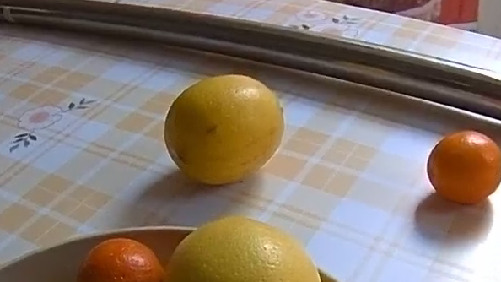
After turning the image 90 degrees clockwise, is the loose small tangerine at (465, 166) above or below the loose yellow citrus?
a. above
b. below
b
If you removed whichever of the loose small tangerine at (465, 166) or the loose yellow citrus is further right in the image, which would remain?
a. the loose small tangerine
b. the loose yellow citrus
b
